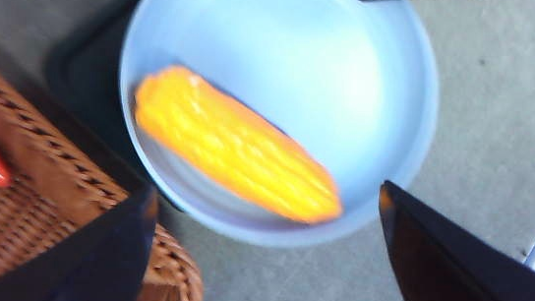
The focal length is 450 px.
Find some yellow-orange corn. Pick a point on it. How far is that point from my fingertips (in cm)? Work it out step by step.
Where the fingertips would meet: pixel (273, 195), depth ≈ 12.3 cm
Yellow-orange corn: pixel (234, 144), depth ≈ 28.0 cm
Forward = object depth − fingertip depth = 28.0 − 12.3 = 15.7 cm
Right of the fingertips ≈ -2.3 cm
Down from the fingertips ≈ 0.6 cm
Distance = √(forward² + right² + down²) = √(15.7² + (-2.3)² + 0.6²) = 15.9 cm
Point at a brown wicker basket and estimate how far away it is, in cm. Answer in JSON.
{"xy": [31, 158], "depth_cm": 28.1}
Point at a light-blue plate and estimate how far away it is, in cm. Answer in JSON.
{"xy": [341, 48], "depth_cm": 34.3}
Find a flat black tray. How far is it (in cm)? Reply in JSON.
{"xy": [76, 69], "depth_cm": 33.1}
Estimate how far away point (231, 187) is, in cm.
28.8
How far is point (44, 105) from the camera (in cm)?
32.3
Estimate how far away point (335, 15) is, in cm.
34.6
